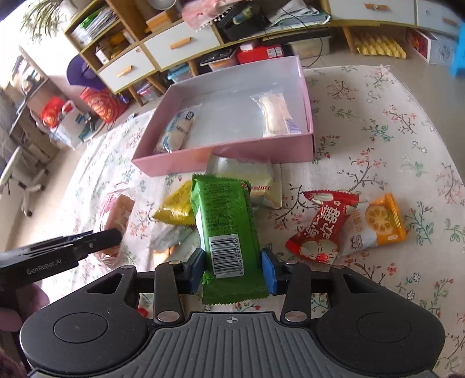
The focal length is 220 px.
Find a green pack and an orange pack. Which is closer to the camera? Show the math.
Green pack: at (225, 220), depth ≈ 13.3 cm
Orange pack: at (383, 220), depth ≈ 16.1 cm
Compare the depths: 13.3 < 16.1
Answer: green pack
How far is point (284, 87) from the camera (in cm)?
31.8
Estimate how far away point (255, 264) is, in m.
0.122
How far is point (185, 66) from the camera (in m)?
1.021
